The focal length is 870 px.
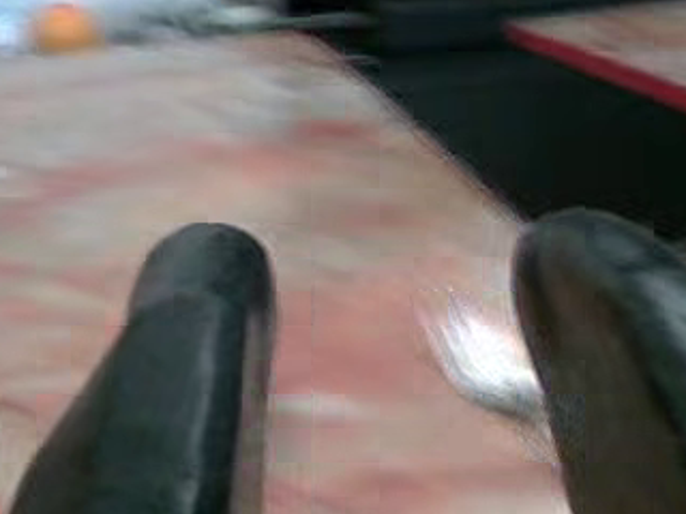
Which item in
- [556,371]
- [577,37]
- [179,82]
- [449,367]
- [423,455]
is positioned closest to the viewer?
[556,371]

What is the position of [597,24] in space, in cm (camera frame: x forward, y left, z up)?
(97.6, -28.0, 25.7)

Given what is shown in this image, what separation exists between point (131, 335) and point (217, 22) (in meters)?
0.818

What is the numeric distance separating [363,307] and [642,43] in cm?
68.5

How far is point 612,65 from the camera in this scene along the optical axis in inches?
32.05

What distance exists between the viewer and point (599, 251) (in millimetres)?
84

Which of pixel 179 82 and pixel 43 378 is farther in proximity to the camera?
pixel 179 82

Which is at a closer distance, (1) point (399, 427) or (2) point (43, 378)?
(1) point (399, 427)

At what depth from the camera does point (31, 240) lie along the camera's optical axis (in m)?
0.391

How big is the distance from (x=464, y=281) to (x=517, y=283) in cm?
23.9

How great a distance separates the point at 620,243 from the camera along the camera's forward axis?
8.4 cm

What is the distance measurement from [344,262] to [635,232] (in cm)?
27.3

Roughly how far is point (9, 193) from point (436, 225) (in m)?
0.224

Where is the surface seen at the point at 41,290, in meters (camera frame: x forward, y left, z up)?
(0.346, 0.122, -0.013)

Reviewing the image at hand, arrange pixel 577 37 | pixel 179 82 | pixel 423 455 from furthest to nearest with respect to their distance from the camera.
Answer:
1. pixel 577 37
2. pixel 179 82
3. pixel 423 455

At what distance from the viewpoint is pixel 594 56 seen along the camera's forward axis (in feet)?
2.747

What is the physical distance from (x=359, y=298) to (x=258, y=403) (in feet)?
0.848

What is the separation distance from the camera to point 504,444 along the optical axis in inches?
9.69

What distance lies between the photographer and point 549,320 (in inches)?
3.63

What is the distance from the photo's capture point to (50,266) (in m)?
0.367

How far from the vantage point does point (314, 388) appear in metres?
0.276

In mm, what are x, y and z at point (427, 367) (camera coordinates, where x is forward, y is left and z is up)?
(285, -28, -36)
